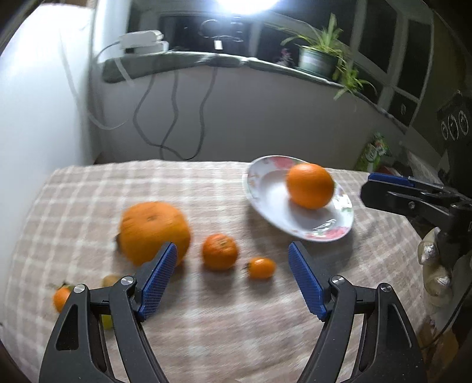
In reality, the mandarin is 0.038 m wide.
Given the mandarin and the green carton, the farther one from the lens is the green carton.
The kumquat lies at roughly 0.170 m from the camera.
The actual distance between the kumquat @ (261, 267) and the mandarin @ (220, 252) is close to 0.045 m.
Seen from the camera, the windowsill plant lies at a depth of 0.456 m.
